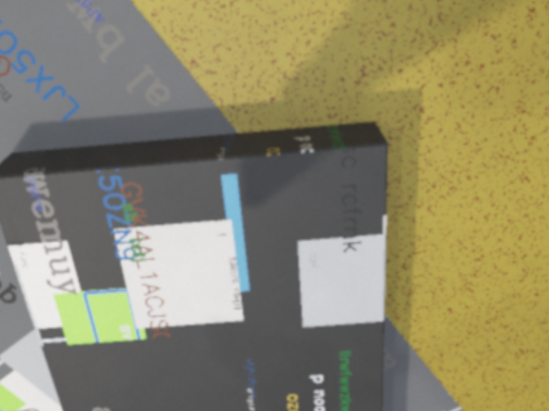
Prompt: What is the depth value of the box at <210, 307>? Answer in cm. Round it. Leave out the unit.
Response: 23

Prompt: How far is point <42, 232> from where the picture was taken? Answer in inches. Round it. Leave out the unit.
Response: 8

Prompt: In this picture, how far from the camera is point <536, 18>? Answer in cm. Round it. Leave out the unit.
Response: 21

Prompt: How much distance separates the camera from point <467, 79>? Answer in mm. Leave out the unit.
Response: 222

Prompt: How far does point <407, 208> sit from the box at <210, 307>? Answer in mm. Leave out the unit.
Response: 89

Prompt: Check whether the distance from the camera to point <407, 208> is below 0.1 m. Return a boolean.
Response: false

